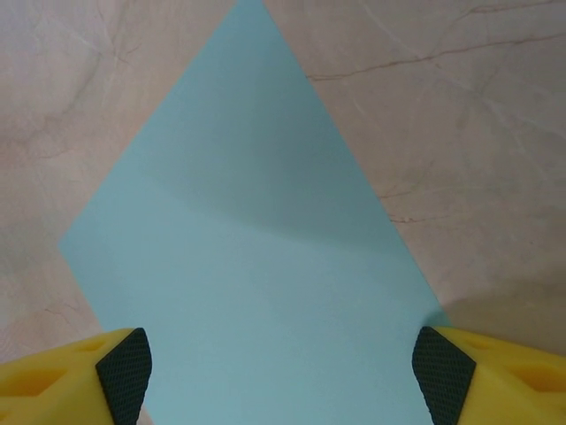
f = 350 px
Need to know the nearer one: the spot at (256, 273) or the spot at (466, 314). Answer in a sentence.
The spot at (466, 314) is closer to the camera.
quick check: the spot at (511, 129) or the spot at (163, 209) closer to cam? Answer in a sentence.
Pretty sure it's the spot at (511, 129).
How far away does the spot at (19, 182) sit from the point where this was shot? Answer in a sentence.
The spot at (19, 182) sits about 21.0 cm away.
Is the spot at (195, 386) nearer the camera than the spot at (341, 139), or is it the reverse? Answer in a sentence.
Pretty sure it's the spot at (341, 139).
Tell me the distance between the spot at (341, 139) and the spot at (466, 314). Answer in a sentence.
I get 5.2 cm.
